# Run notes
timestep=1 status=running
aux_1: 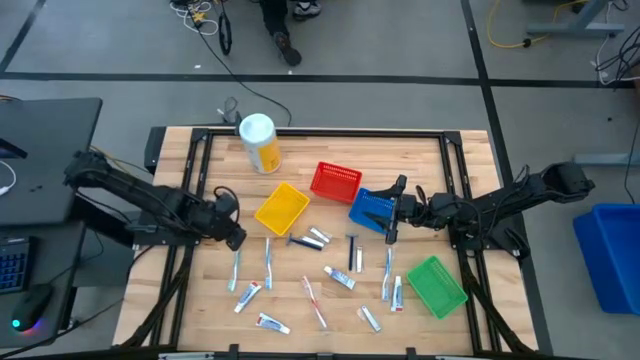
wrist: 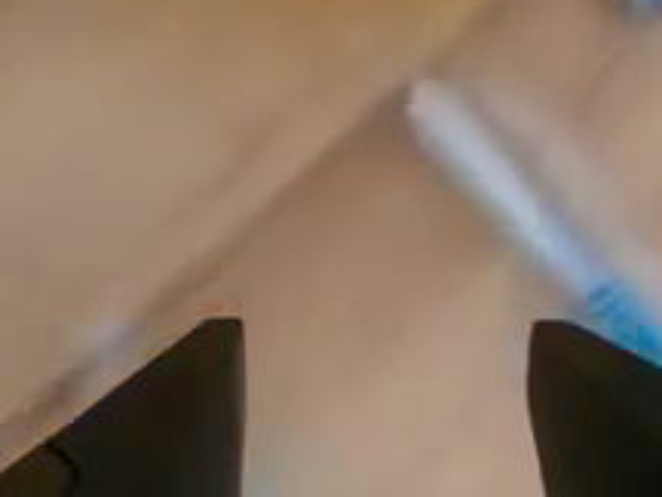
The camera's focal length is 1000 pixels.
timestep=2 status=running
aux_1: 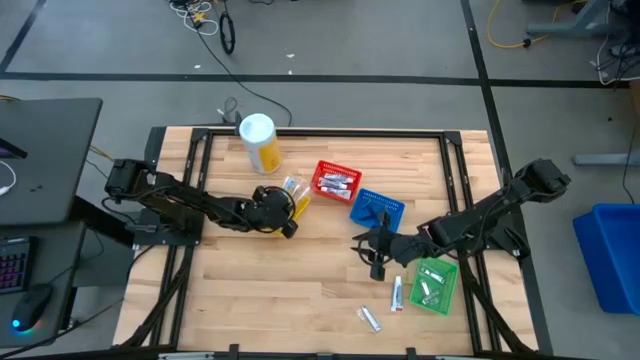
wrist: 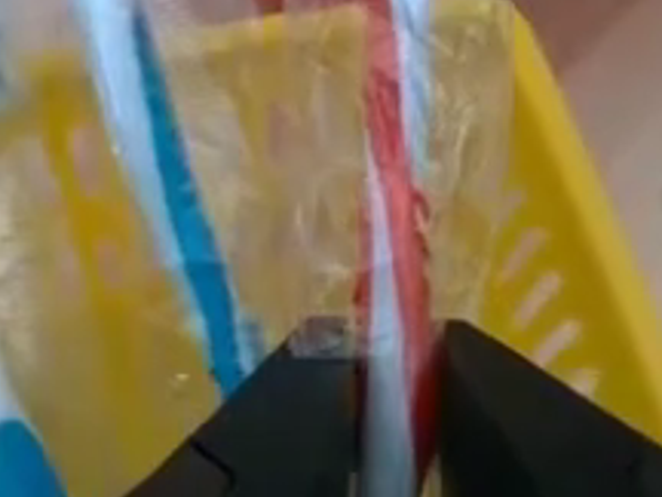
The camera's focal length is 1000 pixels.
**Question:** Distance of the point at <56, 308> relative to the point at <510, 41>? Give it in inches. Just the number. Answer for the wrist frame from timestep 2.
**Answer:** 2.7

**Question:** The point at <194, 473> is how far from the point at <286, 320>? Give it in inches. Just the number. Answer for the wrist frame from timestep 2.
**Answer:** 1.5

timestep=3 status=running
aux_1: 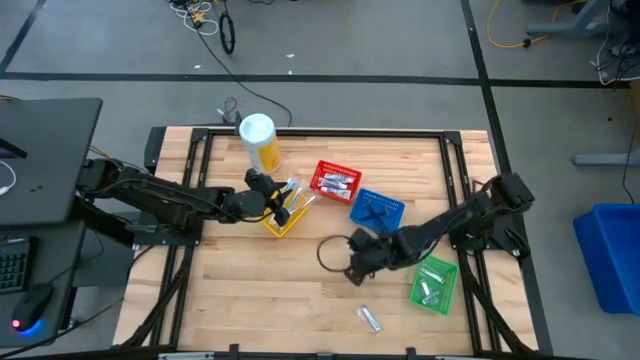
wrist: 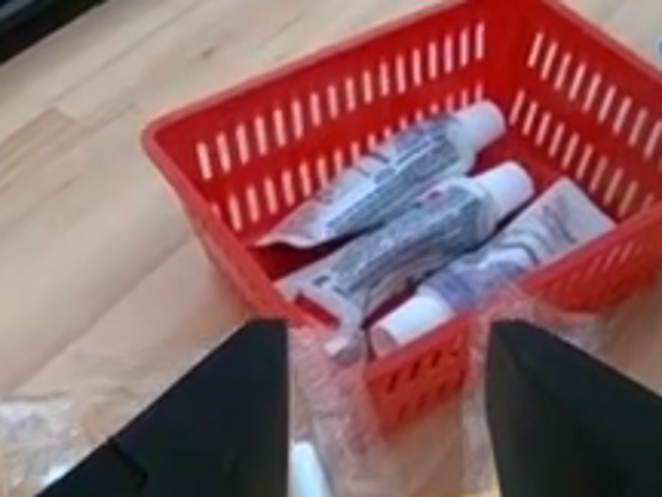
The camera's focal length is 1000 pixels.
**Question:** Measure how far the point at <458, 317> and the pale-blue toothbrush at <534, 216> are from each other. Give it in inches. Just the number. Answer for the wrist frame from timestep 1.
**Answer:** 1.1

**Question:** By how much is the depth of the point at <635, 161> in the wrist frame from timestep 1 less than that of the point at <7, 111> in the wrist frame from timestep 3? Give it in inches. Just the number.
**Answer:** 5.9

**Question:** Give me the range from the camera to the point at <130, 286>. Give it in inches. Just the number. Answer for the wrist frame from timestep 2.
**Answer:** 5.3

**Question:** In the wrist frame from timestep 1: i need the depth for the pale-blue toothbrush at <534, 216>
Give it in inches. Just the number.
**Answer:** 8.8

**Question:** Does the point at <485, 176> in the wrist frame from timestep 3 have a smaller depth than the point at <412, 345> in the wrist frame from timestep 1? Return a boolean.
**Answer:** False

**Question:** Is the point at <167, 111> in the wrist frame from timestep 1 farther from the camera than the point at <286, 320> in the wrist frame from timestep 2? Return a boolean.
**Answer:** True

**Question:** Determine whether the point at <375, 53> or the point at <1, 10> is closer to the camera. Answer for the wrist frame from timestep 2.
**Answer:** point at <375, 53>

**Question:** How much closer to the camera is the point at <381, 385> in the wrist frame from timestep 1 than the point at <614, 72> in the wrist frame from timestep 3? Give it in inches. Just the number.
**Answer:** 4.3

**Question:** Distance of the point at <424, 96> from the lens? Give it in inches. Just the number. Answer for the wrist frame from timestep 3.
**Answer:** 13.7

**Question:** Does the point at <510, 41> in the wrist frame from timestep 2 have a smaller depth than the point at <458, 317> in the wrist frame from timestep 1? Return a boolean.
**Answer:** True

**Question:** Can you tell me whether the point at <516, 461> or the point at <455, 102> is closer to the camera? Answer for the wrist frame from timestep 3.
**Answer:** point at <516, 461>

